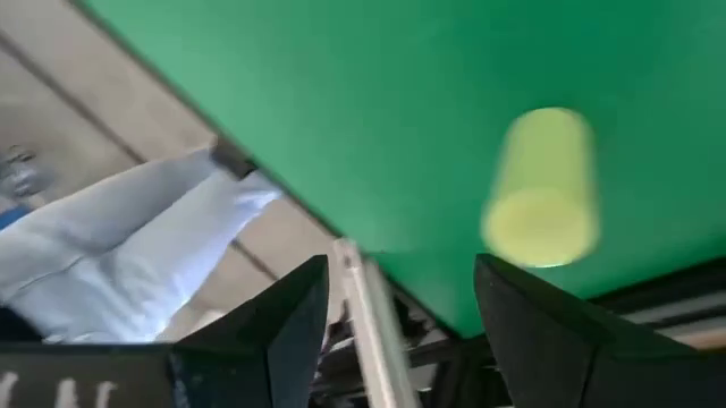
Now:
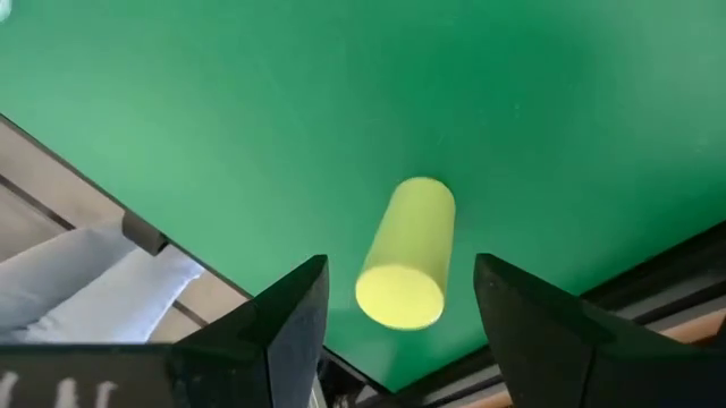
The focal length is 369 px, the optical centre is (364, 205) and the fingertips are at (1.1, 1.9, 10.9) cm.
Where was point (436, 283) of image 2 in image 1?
[582, 211]
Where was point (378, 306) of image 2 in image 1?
[514, 237]
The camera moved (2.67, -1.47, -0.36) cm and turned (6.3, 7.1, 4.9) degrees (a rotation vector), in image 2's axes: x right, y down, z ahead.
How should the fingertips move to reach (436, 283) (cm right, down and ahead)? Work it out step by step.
In image 1: (582, 211)
Lens distortion: small
Without the rotation = (582, 211) rotated by (-6.3, -7.1, -4.9) degrees = (527, 234)
Parallax in x = 527 − 436 = 91 px
Pixels from centre = 527 − 364 = 163 px
Depth = (focal length × move right − pixels from centre × move ahead) ÷ parallax = (369 × 2.67 − 163 × (-0.36)) ÷ 91 = (985.23 − (-58.68)) ÷ 91 = 1043.91 ÷ 91 = 11.5 cm
Right of the camera = (x − centre x) × depth ÷ focal length = (436 − 364) × 11.5 ÷ 369 = 2.2 cm
Down from the camera = (y − centre y) × depth ÷ focal length = (283 − 205) × 11.5 ÷ 369 = 2.4 cm
From the fingertips = (right, down, depth) − fingertips = (2.2, 2.4, 11.5) − (1.1, 1.9, 10.9) = (1.1, 0.5, 0.6) cm
Between the fingers? yes
